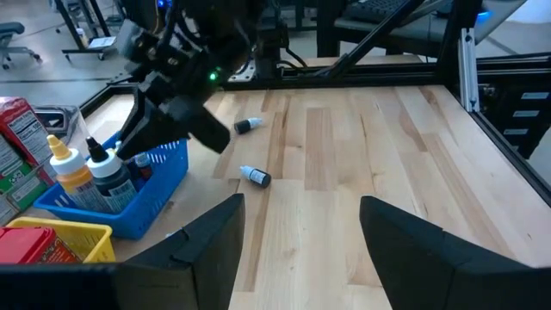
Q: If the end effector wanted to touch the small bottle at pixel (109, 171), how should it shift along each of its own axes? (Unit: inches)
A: left 7.1 in, down 2.1 in, forward 6.3 in
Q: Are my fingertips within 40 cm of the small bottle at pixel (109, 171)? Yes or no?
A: yes
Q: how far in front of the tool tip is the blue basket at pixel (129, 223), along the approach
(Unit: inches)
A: 5.9 in
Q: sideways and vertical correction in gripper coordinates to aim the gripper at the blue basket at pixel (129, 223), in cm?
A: left 16.4 cm, down 10.7 cm
